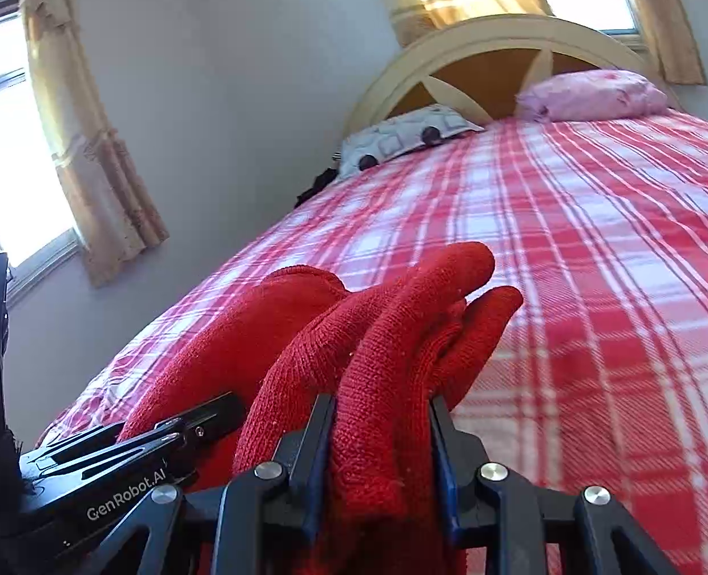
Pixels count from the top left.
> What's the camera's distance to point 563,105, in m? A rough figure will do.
0.93 m
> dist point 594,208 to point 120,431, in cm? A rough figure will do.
51 cm
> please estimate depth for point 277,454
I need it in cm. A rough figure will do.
8 cm
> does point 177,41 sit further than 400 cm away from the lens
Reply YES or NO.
NO
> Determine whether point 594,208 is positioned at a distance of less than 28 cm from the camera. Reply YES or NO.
NO
